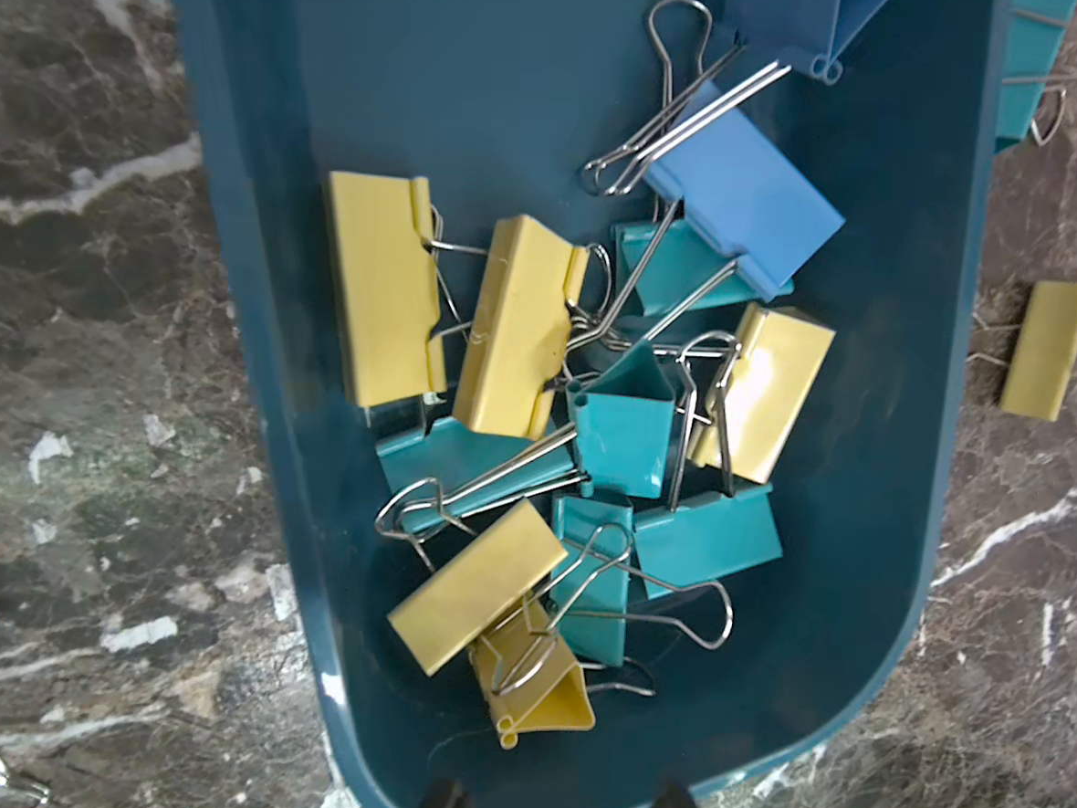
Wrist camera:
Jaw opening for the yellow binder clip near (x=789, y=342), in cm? 2.5
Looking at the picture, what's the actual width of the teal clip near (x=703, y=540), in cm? 2.7
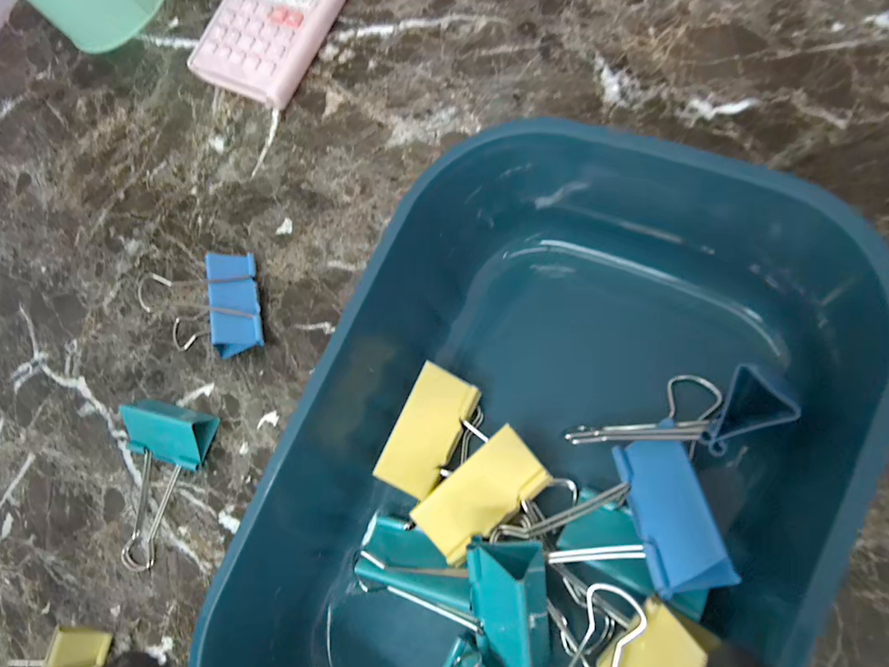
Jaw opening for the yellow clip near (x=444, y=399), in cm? 2.6
